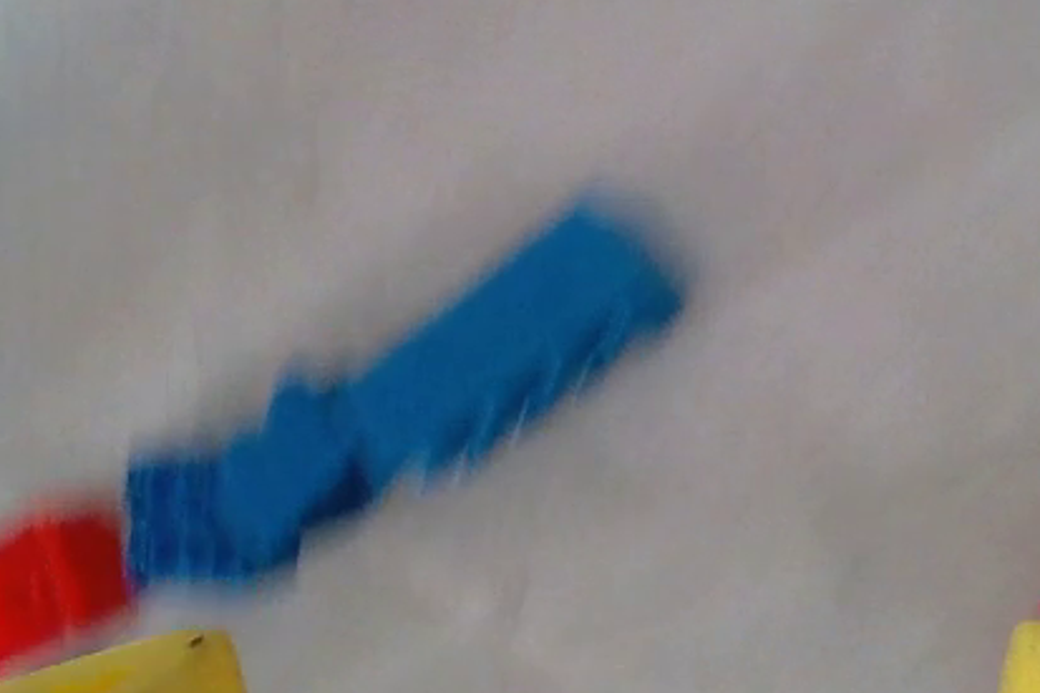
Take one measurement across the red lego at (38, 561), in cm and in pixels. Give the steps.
Real size ≈ 2.8 cm
Edge pixels: (21, 523), (72, 633)
Apparent size = sqrt((72 - 21)^2 + (633 - 523)^2) = 121 px
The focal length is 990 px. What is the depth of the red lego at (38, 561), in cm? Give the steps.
Distance from the camera = focal length * real size / apparent size = 990 * 2.8 / 121 = 22.9 cm
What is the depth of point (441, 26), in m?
0.221
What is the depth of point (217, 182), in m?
0.242
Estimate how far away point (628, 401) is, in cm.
20.3
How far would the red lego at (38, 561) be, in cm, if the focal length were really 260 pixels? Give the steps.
Distance from the camera = focal length * real size / apparent size = 260 * 2.8 / 121 = 6.0 cm
